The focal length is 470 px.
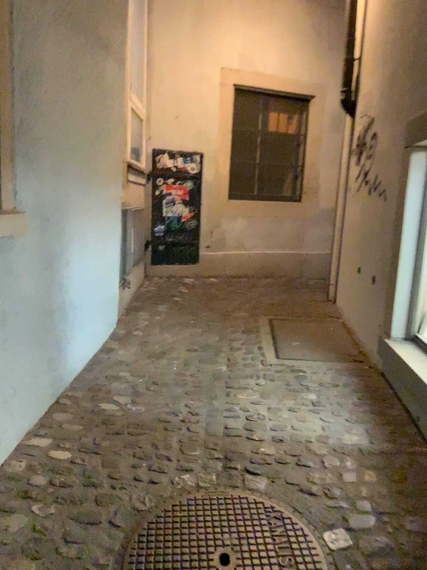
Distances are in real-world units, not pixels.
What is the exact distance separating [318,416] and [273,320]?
5.12ft

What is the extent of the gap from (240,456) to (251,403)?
1.69ft

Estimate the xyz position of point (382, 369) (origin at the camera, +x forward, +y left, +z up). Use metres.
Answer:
(2.94, -1.06, -0.57)

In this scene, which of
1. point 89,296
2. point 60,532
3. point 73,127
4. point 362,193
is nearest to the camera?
point 60,532

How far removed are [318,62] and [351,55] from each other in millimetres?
770

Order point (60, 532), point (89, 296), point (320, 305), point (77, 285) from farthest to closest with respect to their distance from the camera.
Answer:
point (320, 305) > point (89, 296) > point (77, 285) > point (60, 532)

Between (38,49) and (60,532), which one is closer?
(60,532)

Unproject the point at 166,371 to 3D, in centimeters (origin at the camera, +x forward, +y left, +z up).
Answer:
(298, 29, -59)

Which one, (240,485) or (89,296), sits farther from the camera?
(89,296)

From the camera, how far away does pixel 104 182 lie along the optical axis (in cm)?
314

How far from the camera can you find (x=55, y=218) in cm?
240

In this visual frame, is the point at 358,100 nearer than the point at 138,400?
No

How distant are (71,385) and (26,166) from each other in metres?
1.27

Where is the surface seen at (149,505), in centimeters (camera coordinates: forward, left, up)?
(183, 25, -88)

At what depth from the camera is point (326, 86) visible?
14.8 feet

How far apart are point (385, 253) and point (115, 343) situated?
1926 mm

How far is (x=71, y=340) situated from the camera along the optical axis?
2.73 meters

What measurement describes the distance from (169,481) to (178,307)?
2.44 meters

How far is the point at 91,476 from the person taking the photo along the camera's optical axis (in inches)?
76.9

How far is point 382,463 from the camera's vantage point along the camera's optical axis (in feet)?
6.86

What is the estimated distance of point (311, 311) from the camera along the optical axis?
4293 mm

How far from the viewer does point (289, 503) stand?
1856 mm

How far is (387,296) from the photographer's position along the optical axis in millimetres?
2912
